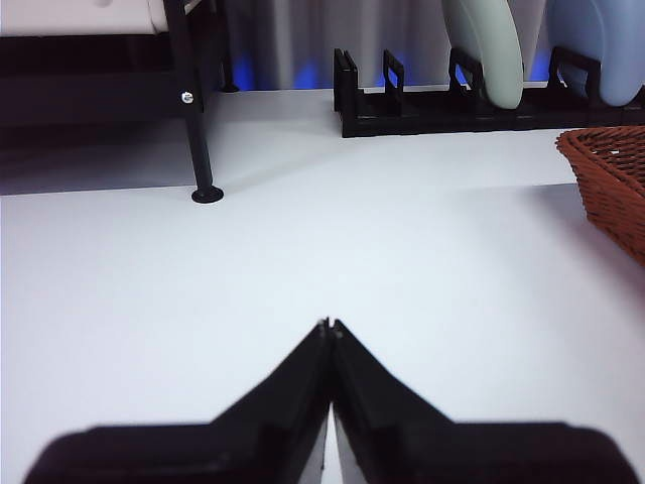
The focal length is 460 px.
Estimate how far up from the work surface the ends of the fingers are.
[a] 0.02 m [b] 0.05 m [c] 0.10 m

[c]

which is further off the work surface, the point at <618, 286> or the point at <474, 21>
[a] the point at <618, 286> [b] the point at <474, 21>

[b]

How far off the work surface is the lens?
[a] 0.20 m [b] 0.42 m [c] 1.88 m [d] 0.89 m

[a]

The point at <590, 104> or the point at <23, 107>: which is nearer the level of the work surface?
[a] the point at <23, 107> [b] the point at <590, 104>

[b]

